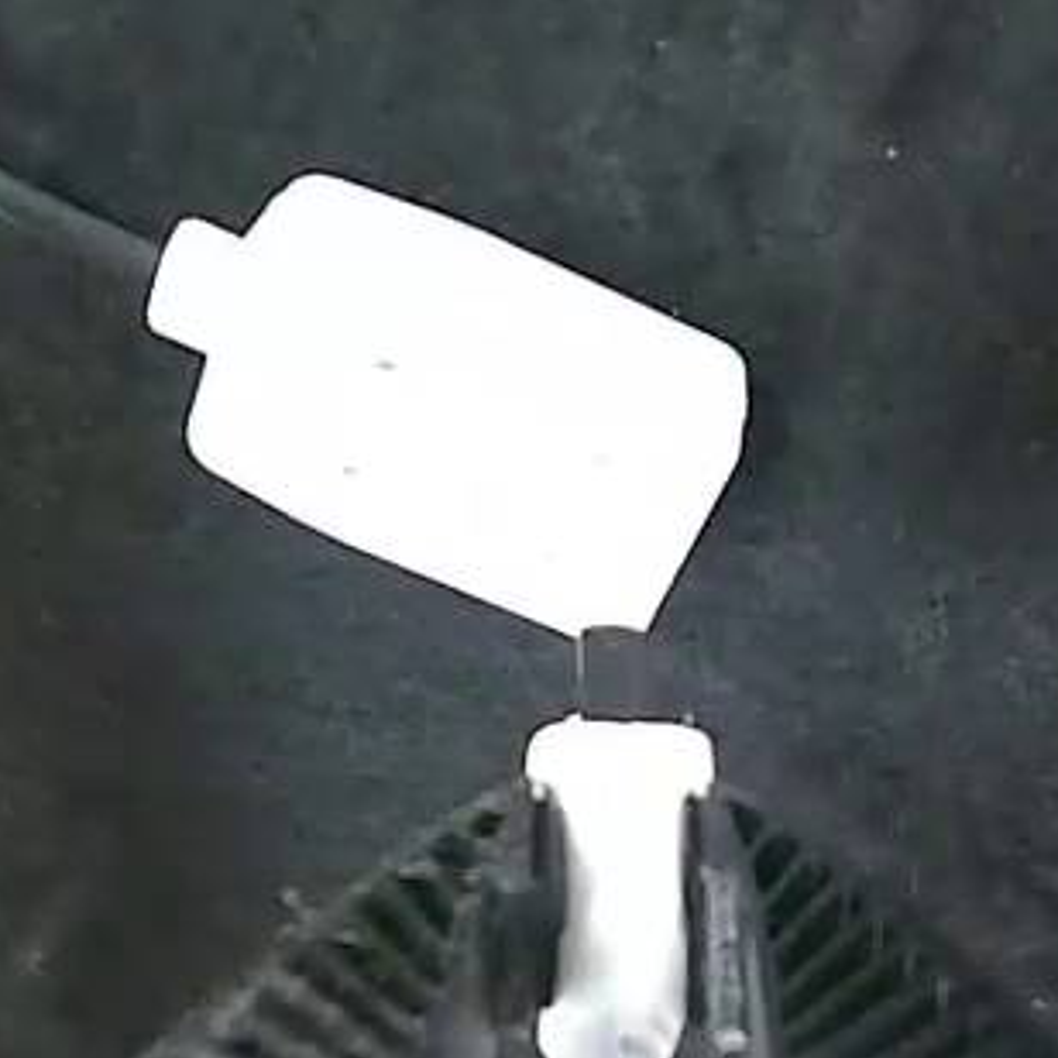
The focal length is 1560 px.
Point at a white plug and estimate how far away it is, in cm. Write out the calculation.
Pixel: (496, 424)
Endpoints: (159, 270), (704, 521)
Apparent size = sqrt((704 - 159)^2 + (521 - 270)^2) = 600 px
True size ≈ 5.6 cm
Depth = focal length * true size / apparent size = 1560 * 5.6 / 600 = 14.6 cm
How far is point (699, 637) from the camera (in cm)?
17.9
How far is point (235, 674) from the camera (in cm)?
18.4
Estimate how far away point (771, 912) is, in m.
0.115
